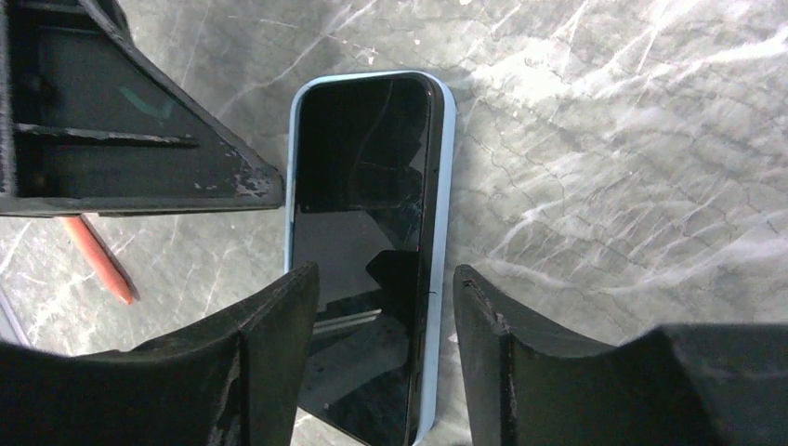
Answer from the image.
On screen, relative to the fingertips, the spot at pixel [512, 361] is lower.
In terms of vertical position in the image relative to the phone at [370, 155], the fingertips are further down.
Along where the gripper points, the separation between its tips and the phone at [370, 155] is 1.5 in.
